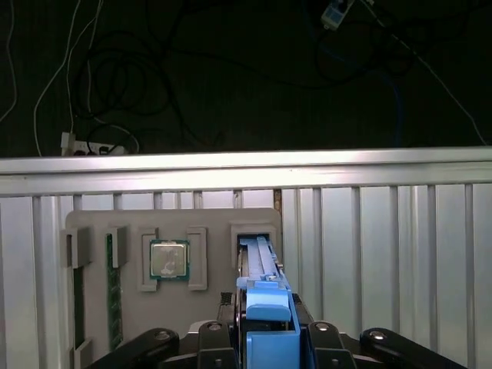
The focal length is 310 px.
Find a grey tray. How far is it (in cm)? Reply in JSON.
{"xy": [92, 223], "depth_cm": 28.7}
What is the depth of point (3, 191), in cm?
29.4
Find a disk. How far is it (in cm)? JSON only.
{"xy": [257, 264], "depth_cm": 18.2}
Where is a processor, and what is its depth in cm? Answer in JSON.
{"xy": [169, 258], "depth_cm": 28.1}
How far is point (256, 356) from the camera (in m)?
0.111
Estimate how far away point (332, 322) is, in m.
0.307
